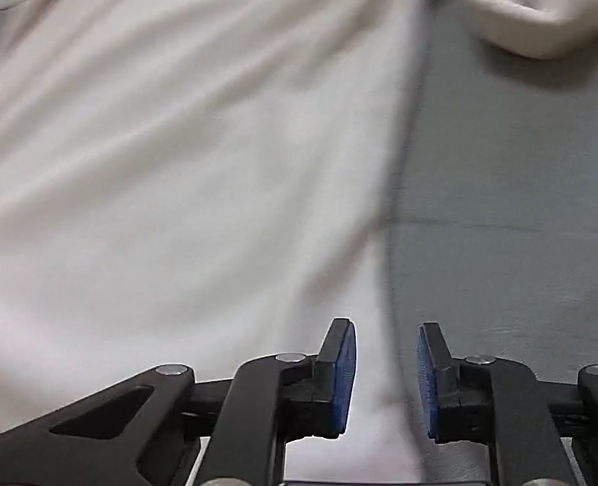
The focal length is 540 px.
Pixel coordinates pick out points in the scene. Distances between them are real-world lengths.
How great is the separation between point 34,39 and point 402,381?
408 mm

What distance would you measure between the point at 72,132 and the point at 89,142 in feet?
0.075

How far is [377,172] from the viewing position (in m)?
0.270

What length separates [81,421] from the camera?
8.1 centimetres

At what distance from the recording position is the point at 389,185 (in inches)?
10.45

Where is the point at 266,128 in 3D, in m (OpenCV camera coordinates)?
(-0.019, -0.063, 0.298)

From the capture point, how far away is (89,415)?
3.26 inches

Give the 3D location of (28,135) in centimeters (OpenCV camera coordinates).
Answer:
(-20.2, -7.4, 36.1)

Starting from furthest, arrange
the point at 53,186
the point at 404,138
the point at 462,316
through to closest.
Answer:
1. the point at 53,186
2. the point at 404,138
3. the point at 462,316

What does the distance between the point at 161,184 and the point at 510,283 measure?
0.195m

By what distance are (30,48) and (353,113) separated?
0.303 m

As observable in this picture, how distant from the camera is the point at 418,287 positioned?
0.241m

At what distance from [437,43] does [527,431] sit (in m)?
0.270

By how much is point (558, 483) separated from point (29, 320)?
0.999 feet

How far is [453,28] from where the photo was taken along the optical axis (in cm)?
29.5

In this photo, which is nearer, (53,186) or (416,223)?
(416,223)

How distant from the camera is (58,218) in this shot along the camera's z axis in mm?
321

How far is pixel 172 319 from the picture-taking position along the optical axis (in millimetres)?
271

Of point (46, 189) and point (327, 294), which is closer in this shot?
point (327, 294)

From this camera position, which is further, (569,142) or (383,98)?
(383,98)

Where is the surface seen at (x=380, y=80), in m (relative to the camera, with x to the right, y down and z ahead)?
(0.044, -0.090, 0.291)

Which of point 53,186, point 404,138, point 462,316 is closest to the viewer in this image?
point 462,316

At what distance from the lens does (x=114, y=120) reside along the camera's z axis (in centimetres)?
33.6
